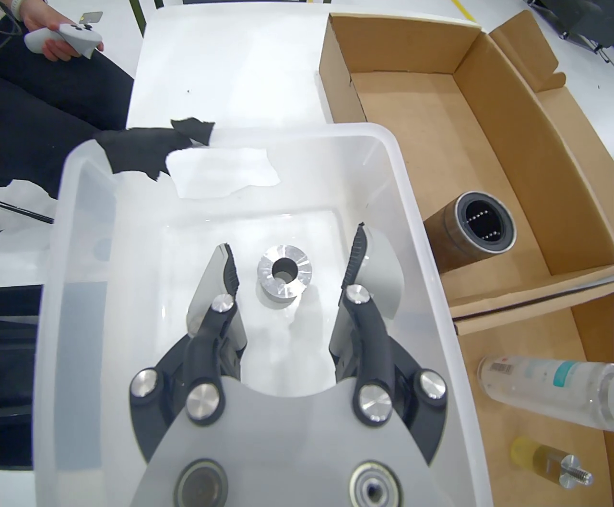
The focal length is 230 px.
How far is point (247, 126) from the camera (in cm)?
26.1
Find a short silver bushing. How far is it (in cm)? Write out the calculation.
Pixel: (284, 268)
Edge pixels: (268, 248), (299, 294)
Apparent size = √((299 − 268)² + (294 − 248)²) = 55 px
True size ≈ 3.9 cm
Depth = focal length × true size / apparent size = 230 × 3.9 / 55 = 16.3 cm
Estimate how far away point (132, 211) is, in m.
0.185
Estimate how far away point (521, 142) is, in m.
0.243
